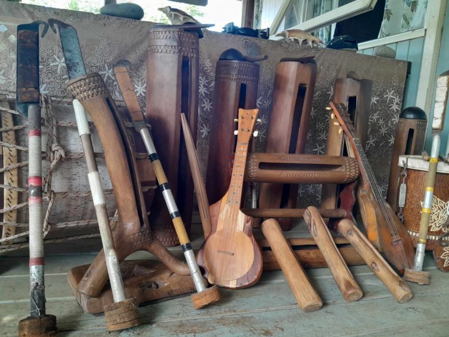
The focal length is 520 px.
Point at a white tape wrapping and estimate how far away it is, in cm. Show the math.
Position in the image: (81, 118)
Endpoints: (76, 99), (85, 134)
Span in pixels = √((85 - 76)² + (134 - 99)²) = 36 px
Actual span ≈ 12.5 cm
Distance from the camera = focal length · actual span / span in pixels = 520 · 12.5 / 36 = 180.6 cm
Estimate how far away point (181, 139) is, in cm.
227.1
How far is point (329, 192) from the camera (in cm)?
256.6
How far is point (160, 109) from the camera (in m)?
2.22
